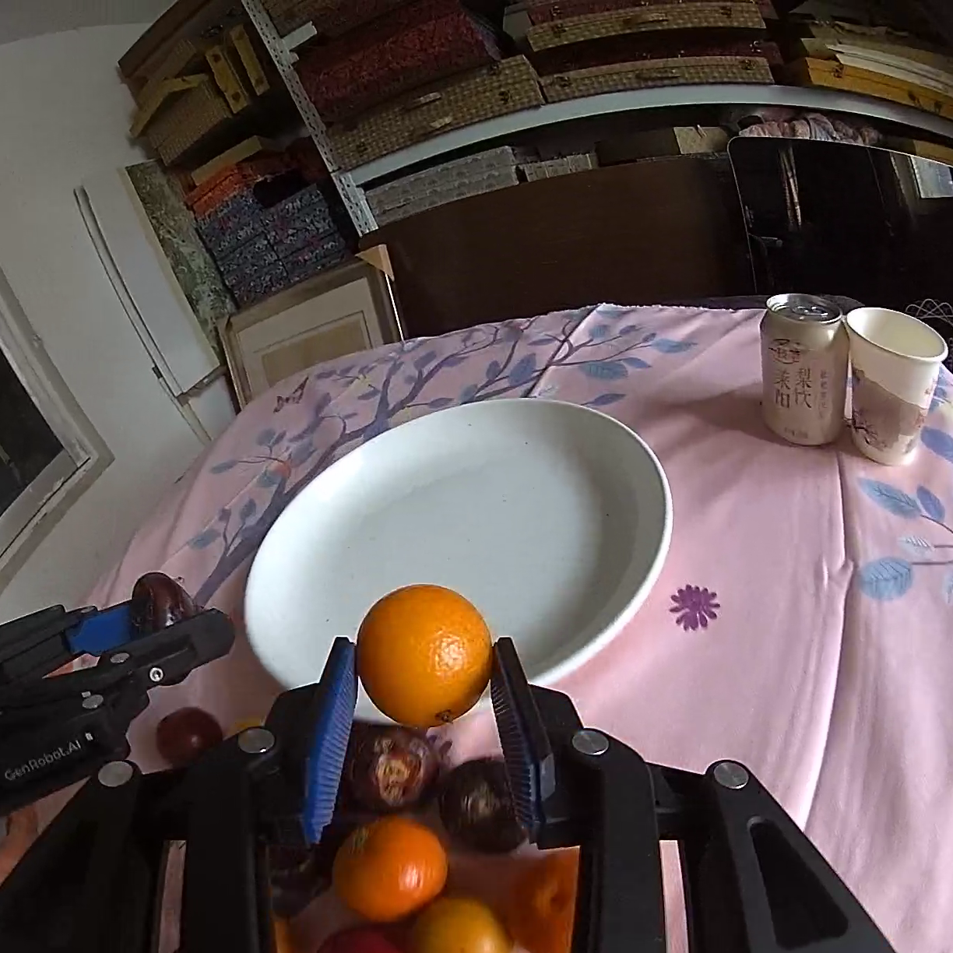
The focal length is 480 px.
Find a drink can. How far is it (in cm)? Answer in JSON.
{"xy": [804, 346], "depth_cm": 20.0}
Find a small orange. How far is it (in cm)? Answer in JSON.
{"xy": [389, 870], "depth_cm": 13.6}
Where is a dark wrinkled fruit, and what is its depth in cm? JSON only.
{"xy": [476, 803], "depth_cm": 16.2}
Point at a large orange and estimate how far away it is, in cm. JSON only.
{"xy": [423, 645], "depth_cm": 11.0}
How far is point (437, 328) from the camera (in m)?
1.16
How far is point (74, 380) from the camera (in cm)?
103.6
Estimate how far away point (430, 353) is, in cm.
54.9
